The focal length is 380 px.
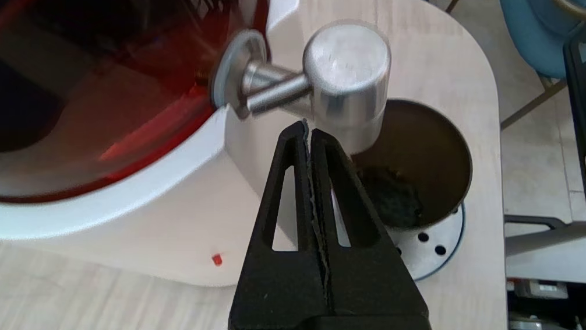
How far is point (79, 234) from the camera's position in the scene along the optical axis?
5.89 inches

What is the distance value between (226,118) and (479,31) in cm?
125.3

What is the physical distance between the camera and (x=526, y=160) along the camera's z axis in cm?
104.8

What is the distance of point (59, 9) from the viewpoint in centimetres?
9.8

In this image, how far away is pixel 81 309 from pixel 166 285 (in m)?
0.093

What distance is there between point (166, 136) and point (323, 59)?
0.073m

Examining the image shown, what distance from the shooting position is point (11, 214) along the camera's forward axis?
150mm

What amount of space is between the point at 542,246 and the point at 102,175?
88.2 centimetres

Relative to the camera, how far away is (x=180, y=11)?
0.126 metres

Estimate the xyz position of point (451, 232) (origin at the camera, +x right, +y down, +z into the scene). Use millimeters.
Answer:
(136, 58, 337)

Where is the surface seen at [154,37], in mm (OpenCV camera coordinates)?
(-47, -43, 123)

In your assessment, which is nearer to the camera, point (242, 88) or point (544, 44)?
point (242, 88)

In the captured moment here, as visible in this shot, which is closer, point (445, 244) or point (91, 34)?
point (91, 34)

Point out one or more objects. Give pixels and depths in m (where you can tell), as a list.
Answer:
- cup (409, 169)
- tap (345, 77): 0.114 m

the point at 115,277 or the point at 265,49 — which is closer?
the point at 265,49

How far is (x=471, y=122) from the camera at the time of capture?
0.398 m

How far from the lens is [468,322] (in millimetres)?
330

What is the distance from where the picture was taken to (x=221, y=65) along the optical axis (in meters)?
0.148
